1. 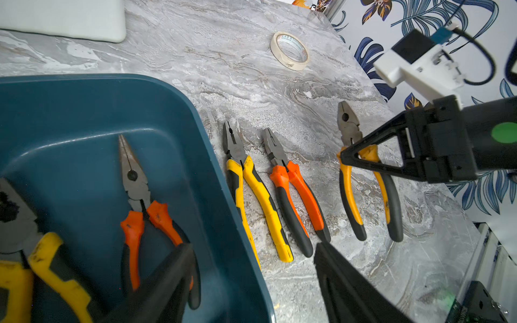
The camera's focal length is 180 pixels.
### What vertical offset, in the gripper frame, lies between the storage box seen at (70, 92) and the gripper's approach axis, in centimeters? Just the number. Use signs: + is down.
-6.3

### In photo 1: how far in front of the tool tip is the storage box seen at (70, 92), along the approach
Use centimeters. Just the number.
8.5

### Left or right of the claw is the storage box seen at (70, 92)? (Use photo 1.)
left

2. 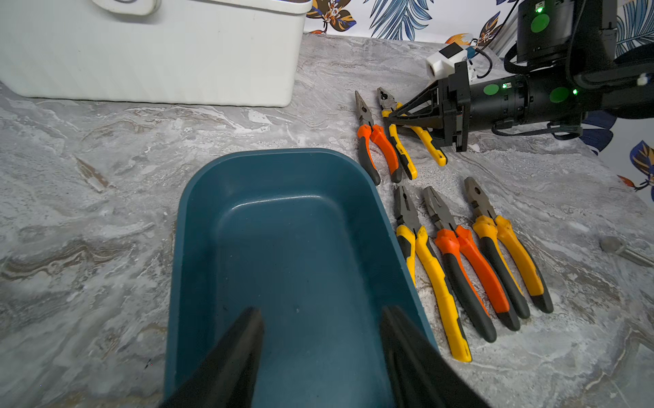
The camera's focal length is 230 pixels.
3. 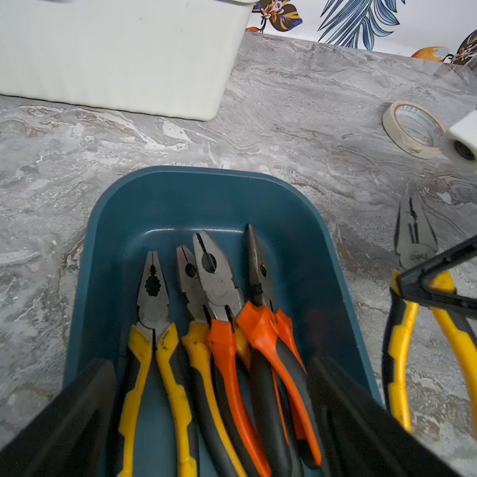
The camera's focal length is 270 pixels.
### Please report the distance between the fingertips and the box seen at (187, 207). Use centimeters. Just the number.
14.4

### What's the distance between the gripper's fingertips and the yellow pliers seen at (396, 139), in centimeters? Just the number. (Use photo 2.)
28.8

